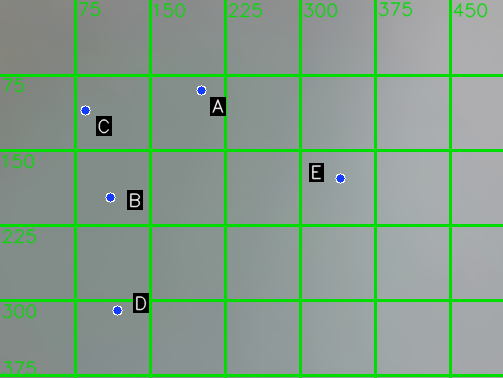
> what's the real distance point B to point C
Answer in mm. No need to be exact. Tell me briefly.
The actual distance between point B and point C is close to 57 millimetres.
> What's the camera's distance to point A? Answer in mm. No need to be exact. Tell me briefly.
Point A is at a depth of 499 millimetres.
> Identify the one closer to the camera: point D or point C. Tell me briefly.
Comparing point D with point C, the nearer to the camera is point D.
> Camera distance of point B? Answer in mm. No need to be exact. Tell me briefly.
The depth of point B is 450 millimetres.
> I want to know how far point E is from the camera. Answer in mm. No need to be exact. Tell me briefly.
In camera coordinates, point E has a depth of 469 millimetres.
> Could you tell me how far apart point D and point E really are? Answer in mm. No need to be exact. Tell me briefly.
The Euclidean distance from point D to point E measures 126 millimetres.
